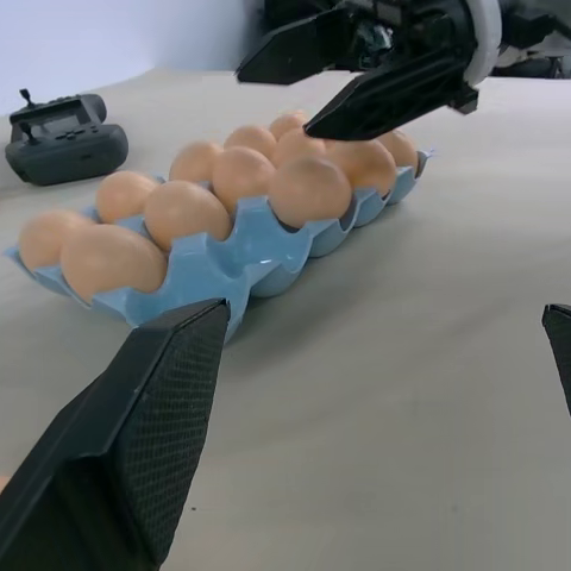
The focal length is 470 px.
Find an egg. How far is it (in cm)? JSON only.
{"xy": [107, 256], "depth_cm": 21.5}
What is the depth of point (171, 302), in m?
0.219
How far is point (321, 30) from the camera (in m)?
0.261
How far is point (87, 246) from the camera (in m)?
0.215
